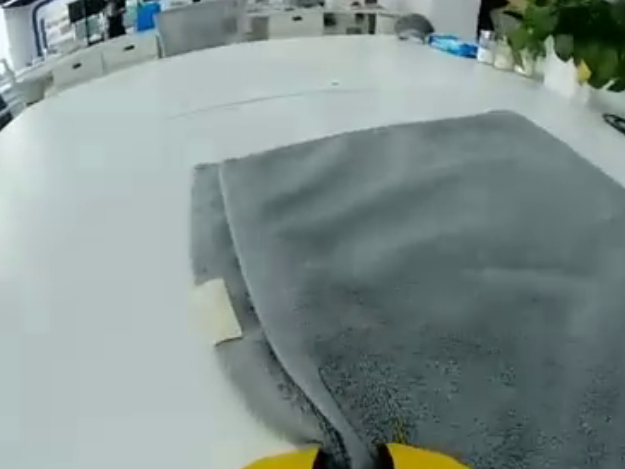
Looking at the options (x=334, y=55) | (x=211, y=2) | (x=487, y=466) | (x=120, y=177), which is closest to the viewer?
(x=487, y=466)

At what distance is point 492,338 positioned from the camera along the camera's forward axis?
0.458ft

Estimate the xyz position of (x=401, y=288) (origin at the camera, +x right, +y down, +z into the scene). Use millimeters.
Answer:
(42, 25, 167)

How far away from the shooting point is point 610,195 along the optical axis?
239 mm

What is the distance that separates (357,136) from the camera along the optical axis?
306 millimetres

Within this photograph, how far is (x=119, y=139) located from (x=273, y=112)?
19.2 cm

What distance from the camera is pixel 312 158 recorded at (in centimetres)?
28.1

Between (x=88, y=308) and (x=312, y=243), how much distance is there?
0.448 feet

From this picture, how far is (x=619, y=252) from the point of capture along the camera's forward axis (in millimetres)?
179

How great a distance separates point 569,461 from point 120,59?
9.125 ft

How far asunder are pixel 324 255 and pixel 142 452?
0.129 m

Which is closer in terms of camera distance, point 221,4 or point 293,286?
point 293,286

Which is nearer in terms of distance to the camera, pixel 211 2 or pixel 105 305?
pixel 105 305

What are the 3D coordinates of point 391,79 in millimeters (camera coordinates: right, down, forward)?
(114, -248, 530)

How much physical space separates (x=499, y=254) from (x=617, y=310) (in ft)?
0.254

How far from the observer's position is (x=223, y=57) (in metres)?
0.751

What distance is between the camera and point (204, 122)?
0.393m

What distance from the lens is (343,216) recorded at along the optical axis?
215 mm

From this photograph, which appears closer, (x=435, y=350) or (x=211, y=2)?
(x=435, y=350)

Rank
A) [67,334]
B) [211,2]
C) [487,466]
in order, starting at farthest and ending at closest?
[211,2] → [67,334] → [487,466]

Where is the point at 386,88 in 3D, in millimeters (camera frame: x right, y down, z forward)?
(97, -212, 484)

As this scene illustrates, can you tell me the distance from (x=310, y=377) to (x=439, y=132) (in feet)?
0.843

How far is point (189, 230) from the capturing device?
0.749ft
